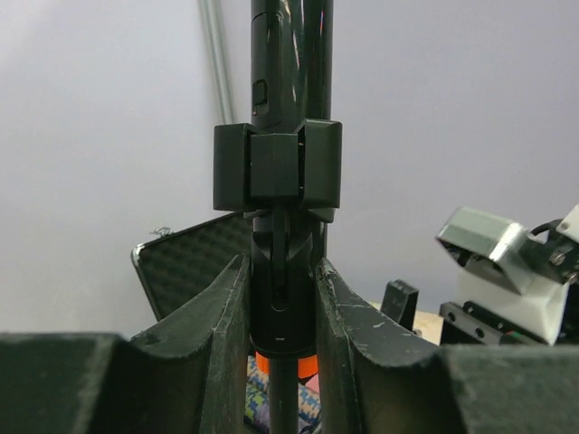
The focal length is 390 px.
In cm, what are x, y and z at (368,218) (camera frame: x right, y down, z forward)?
(16.2, 0.3, 81.0)

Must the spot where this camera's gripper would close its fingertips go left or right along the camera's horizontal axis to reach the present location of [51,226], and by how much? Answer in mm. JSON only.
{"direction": "left", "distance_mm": 379}

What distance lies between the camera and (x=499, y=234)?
0.640ft

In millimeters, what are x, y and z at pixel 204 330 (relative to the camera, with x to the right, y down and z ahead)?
(-17, 23, 80)

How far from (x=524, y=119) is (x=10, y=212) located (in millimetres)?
797

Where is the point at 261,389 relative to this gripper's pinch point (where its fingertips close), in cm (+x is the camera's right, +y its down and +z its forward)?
(-3.6, 21.5, 37.9)

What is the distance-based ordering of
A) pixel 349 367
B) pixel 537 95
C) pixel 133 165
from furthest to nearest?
pixel 133 165 → pixel 537 95 → pixel 349 367

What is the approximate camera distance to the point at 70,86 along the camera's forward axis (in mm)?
625

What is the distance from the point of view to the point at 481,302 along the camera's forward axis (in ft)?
0.763

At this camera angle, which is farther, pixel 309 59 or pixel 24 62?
pixel 24 62

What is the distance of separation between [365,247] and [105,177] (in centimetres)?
52.9

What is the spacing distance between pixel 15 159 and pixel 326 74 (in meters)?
0.613

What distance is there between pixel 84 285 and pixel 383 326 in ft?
2.295

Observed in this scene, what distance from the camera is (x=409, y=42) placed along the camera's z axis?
670 millimetres

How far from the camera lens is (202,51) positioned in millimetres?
859

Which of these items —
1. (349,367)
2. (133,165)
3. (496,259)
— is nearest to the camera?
(349,367)

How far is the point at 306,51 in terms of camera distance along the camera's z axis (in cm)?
11.5

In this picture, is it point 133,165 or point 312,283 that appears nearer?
point 312,283

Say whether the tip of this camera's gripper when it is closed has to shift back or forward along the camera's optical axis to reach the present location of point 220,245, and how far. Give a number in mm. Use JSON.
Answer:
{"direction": "forward", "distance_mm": 516}

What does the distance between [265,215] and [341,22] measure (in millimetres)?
705

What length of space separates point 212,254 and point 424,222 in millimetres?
404

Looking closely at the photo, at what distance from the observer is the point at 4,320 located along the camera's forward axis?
56.4cm

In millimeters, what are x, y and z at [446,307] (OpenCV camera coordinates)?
(100, 58, 250)

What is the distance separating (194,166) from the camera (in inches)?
33.95

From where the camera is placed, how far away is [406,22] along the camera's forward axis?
26.09 inches

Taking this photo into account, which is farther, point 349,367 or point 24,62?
point 24,62

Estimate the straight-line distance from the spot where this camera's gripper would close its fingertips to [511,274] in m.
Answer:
0.126
